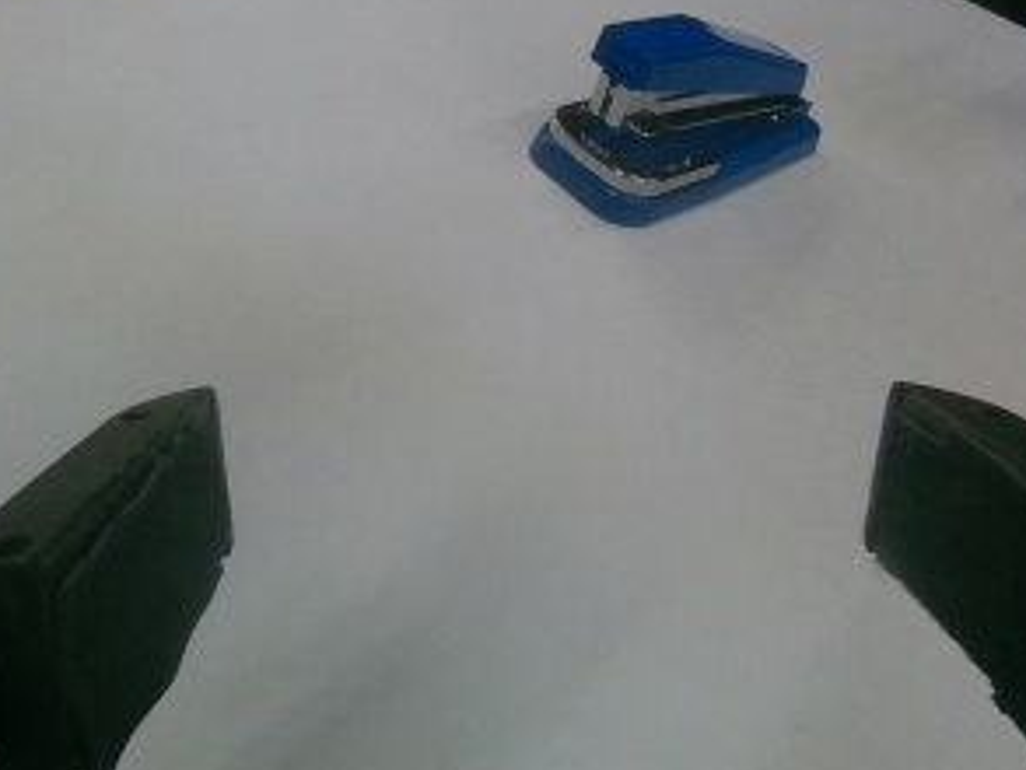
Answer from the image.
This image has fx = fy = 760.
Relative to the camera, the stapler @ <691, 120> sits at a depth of 11.0 inches.
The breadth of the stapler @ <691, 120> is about 2.7 inches.
